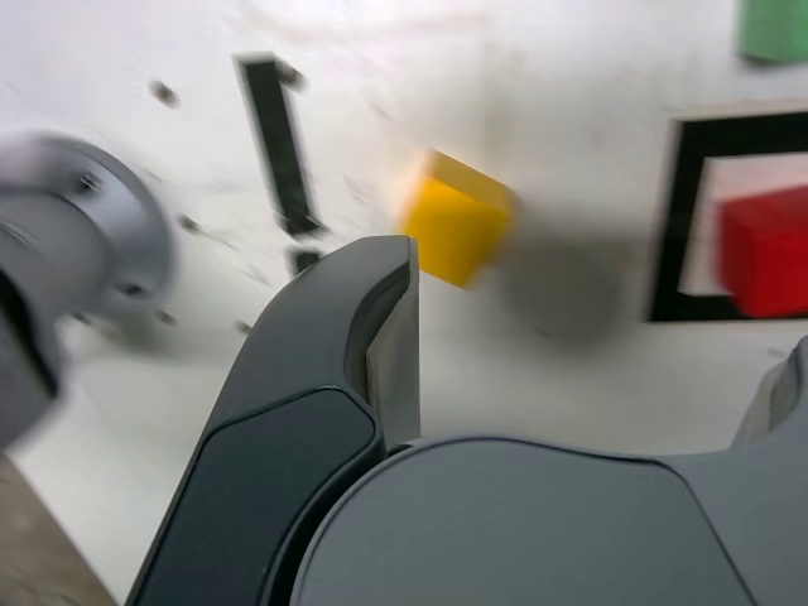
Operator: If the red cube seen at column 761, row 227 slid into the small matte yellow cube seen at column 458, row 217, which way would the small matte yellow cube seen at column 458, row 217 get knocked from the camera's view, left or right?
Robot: left
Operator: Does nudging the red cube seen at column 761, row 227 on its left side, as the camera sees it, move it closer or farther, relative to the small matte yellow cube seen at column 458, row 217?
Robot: farther
